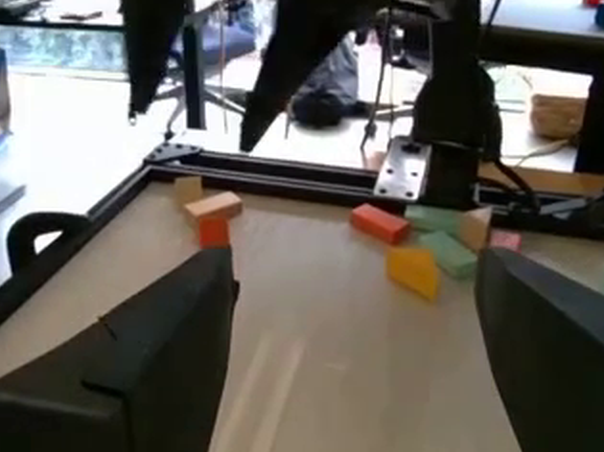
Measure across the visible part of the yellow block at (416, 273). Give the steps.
Actual span ≈ 4.9 cm
Edges: (388, 273), (438, 273)
Span in pixels = 438 - 388 = 50 px
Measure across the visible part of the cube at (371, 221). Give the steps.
Actual span ≈ 6.3 cm
Edges: (352, 213), (405, 235)
Span in pixels = √((405 - 352)² + (235 - 213)²) = 57 px
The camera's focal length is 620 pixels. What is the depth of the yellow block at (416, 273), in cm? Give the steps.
Depth = focal length · actual span / span in pixels = 620 · 4.9 / 50 = 60.8 cm
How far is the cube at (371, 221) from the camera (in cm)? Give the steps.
Depth = focal length · actual span / span in pixels = 620 · 6.3 / 57 = 68.5 cm
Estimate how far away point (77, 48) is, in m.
3.494
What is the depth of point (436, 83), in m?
0.616
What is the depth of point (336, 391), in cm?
46.7
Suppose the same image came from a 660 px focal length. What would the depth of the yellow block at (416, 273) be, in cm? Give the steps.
Depth = focal length · actual span / span in pixels = 660 · 4.9 / 50 = 64.7 cm
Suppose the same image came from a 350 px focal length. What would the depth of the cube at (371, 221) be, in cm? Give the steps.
Depth = focal length · actual span / span in pixels = 350 · 6.3 / 57 = 38.7 cm
